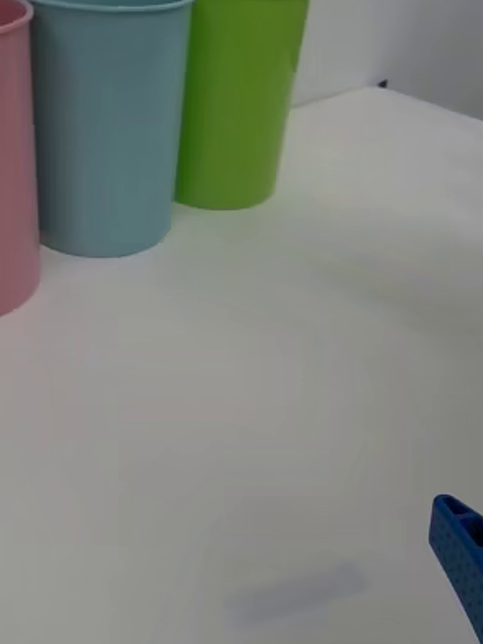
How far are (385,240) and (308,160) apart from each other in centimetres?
20.5

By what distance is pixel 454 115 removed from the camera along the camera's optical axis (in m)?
1.07

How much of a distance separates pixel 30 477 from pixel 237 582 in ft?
0.49

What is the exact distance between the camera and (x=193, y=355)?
522 millimetres

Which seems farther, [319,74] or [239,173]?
[319,74]

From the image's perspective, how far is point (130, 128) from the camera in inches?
21.66

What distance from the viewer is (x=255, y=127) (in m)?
0.67

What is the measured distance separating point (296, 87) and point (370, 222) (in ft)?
1.14

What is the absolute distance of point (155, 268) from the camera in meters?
0.61

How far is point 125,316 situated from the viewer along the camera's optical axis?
55.1 centimetres

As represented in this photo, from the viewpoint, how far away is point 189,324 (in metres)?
0.55

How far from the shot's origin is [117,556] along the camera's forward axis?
367mm

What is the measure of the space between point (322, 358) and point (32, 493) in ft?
0.84

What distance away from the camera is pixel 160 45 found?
1.714 feet

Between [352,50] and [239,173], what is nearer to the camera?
[239,173]

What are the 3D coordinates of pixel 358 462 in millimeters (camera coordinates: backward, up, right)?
(-446, -96, 80)

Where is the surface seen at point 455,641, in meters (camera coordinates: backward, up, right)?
(-0.348, -0.171, 0.114)

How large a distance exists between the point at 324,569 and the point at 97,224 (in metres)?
0.37

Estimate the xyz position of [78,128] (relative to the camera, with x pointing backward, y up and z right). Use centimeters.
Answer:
(-53.7, 16.2, -13.7)

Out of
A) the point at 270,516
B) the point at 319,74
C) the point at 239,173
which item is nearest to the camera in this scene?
the point at 270,516

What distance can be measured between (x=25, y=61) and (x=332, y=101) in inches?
27.72

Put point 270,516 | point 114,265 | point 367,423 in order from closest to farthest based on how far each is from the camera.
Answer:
point 270,516, point 367,423, point 114,265

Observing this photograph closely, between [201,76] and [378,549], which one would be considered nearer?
[378,549]
